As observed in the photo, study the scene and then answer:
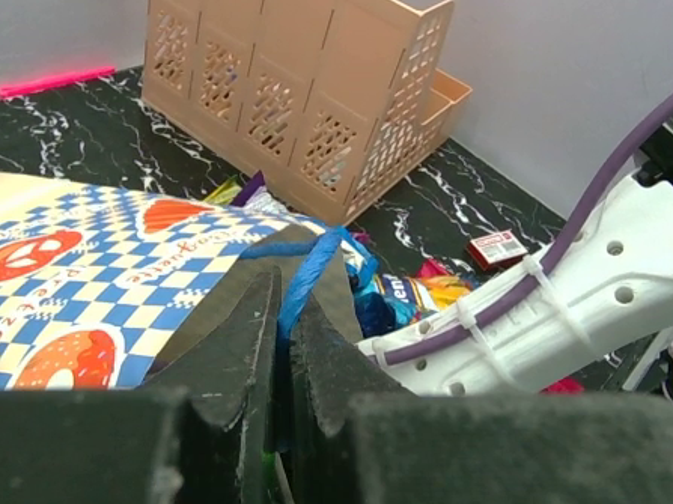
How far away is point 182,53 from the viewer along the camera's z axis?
0.672 metres

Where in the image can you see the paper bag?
(45,286)

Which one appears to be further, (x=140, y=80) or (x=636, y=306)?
(x=140, y=80)

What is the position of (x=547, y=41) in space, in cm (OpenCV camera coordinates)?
(28.3, -28.4, 79.7)

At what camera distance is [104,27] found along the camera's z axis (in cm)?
75.1

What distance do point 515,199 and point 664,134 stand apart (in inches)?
21.98

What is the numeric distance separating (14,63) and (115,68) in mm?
141

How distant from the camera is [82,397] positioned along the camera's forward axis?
0.032 meters

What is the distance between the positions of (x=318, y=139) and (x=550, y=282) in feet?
1.251

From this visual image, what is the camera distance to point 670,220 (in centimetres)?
27.4

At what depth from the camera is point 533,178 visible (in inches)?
34.66

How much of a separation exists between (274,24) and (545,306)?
418 millimetres

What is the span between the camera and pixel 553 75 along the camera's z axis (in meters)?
0.812

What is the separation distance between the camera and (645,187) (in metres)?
0.287

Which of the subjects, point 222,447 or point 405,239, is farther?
point 405,239

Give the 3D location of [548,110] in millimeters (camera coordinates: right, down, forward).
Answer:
(295, -199, 835)

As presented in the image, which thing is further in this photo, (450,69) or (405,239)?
(450,69)

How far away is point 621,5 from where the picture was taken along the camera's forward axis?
2.369ft
